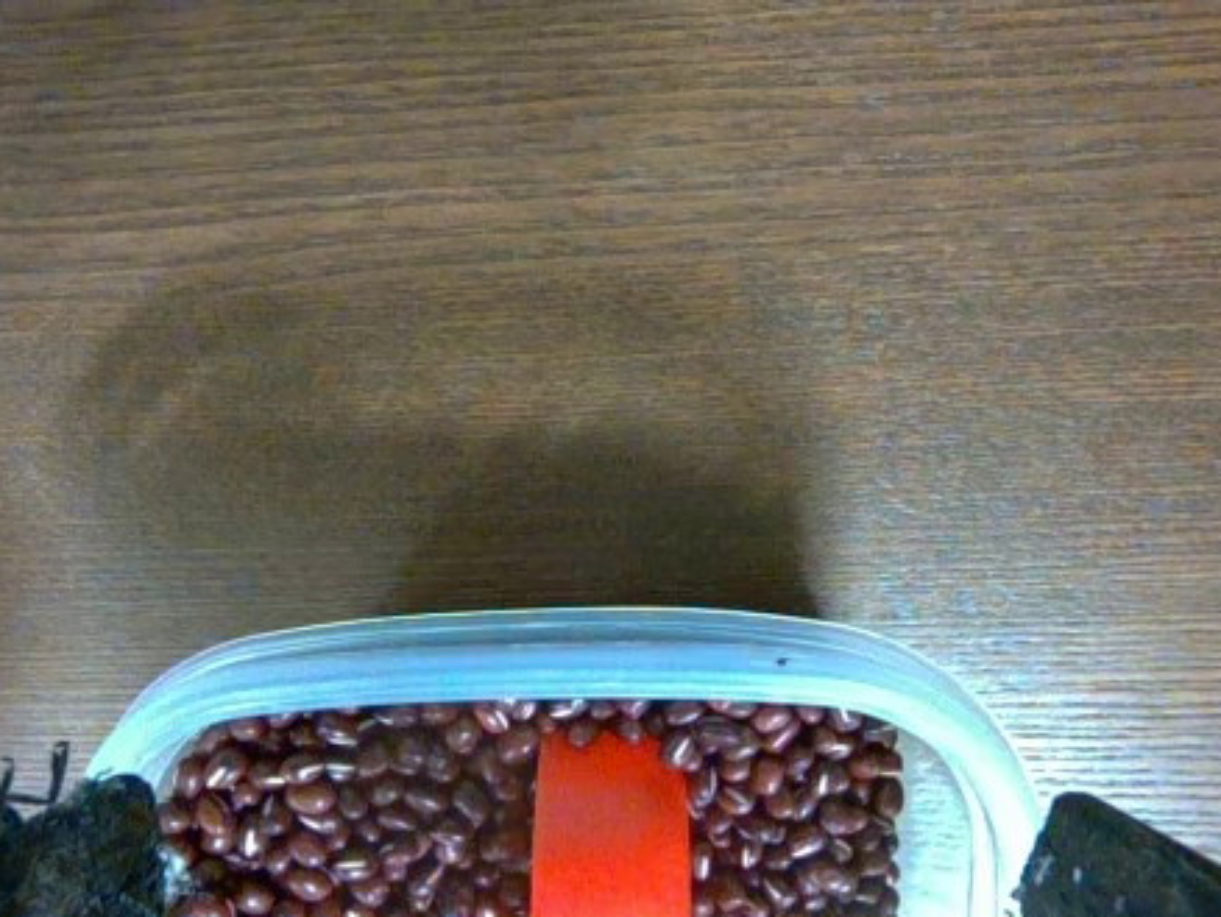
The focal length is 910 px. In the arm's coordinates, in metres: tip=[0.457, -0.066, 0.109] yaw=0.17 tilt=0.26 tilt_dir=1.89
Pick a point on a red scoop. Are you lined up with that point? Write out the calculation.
Red scoop: at (611, 804)
Where the gripper would land: (619, 678)
Error right in the image: about -0.002 m
Error up in the image: about -0.031 m
Image right, in the arm's axes = (cos(yaw), sin(yaw)) = (cos(0.17), sin(0.17)) = (0.986, 0.169)
Image up, in the arm's axes = (-sin(yaw), cos(yaw)) = (-0.169, 0.986)
Move = error right * image right + error up * image up = -0.002 * (0.986, 0.169) + (-0.031) * (-0.169, 0.986) = (0.003, -0.031) m
New position = tip + move = (0.457, -0.066) + (0.003, -0.031) = (0.460, -0.097) m
Distance to move = sqrt(0.003^2 + (-0.031)^2) = 0.031 m
Lined up (within 0.02 m)? 0.031 >= 0.02, so no
